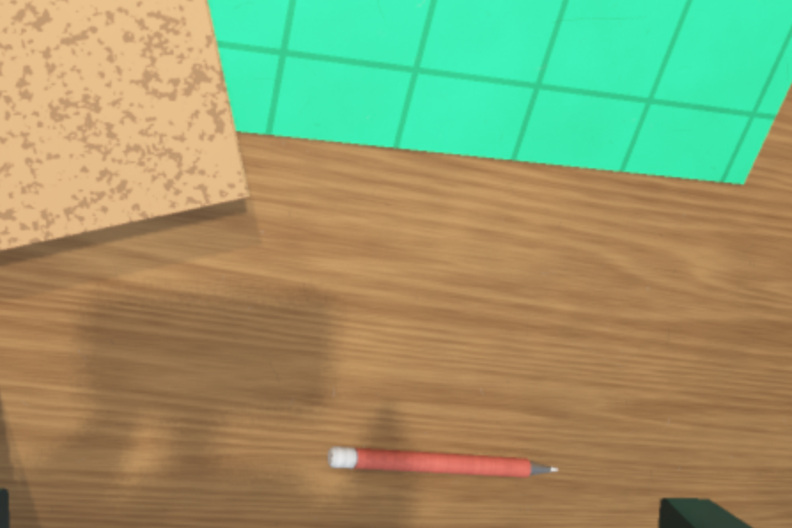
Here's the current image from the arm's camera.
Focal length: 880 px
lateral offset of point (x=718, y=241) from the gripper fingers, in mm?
Right 159 millimeters.
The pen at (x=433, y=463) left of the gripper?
No.
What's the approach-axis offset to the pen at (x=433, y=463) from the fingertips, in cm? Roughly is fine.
26 centimeters.
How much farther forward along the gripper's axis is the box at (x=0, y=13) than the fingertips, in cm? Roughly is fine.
13 centimeters.
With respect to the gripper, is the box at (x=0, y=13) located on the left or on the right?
Left.
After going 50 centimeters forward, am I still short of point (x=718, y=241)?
No.
